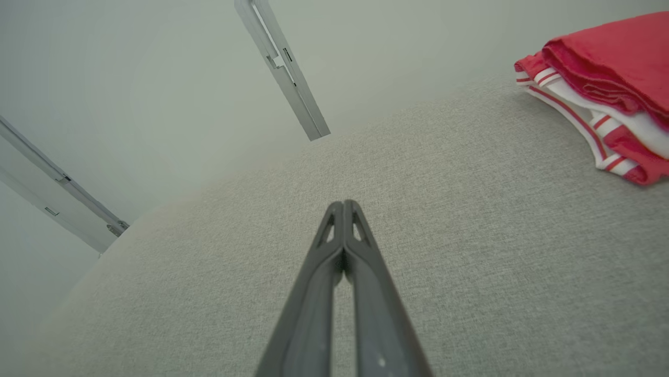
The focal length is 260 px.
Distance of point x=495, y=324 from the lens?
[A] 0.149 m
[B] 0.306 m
A

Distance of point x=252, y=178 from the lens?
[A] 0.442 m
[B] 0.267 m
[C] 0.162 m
A

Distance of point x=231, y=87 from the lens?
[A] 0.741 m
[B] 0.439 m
A

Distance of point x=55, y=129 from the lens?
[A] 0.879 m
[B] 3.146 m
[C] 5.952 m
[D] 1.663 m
A

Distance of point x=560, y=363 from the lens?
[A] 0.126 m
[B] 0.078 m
A

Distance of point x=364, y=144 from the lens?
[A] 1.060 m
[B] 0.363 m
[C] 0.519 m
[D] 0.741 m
B

